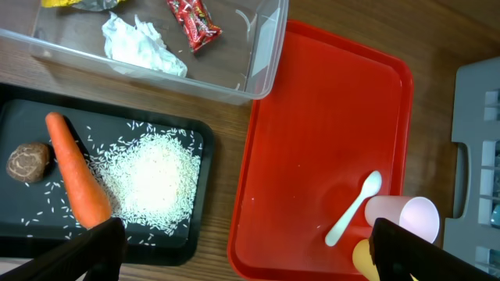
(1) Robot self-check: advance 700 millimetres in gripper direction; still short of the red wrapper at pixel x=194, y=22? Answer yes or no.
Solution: no
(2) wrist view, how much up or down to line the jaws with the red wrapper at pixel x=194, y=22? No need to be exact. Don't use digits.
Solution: up by sixty-six millimetres
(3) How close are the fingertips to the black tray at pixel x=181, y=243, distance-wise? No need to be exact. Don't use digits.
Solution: two hundred ninety-two millimetres
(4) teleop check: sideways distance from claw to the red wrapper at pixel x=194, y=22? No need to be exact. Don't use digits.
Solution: left by seventy-nine millimetres
